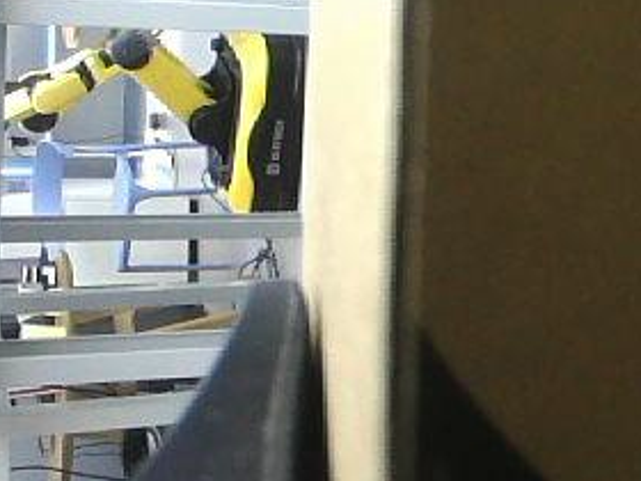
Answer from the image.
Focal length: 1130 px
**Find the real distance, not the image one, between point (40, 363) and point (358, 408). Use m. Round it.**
approximately 1.3 meters

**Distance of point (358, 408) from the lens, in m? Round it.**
approximately 0.1 meters

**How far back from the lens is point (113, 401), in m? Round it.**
approximately 1.4 meters

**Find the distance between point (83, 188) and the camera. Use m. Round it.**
approximately 4.1 meters

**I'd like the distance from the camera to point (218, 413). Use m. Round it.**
approximately 0.1 meters

